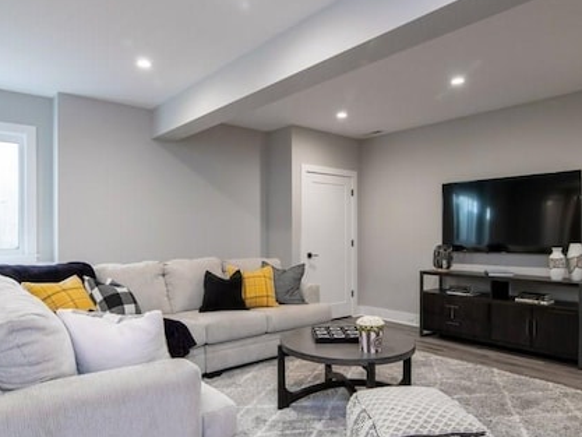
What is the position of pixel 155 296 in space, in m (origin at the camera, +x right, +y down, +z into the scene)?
(-1.21, 0.70, 3.77)

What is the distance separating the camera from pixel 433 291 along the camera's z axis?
5.07 meters

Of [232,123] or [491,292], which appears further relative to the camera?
[232,123]

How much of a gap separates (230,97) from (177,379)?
2551 millimetres

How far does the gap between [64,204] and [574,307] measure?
4.88 metres

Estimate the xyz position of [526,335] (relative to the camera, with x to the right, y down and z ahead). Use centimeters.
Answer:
(226, 113, 416)

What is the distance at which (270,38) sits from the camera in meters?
3.19

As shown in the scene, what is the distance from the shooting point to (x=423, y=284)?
539 centimetres

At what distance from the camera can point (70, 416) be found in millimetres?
1408

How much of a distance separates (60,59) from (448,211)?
4.30 m

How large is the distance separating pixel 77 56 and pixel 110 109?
3.79 feet

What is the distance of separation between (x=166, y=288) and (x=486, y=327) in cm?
324

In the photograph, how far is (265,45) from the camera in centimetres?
326

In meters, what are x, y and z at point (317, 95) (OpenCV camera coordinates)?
(0.26, -1.21, 4.40)

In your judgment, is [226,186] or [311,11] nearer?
[311,11]

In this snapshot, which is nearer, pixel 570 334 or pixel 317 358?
pixel 317 358

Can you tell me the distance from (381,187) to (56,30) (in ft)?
14.3

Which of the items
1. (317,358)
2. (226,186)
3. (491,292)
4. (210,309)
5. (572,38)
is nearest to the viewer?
(317,358)

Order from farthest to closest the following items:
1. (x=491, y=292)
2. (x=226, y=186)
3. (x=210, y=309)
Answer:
(x=226, y=186) → (x=491, y=292) → (x=210, y=309)

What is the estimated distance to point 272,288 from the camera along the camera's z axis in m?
4.20

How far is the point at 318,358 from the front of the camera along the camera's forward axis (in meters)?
2.57

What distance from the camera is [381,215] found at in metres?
6.12

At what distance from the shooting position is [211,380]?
338cm
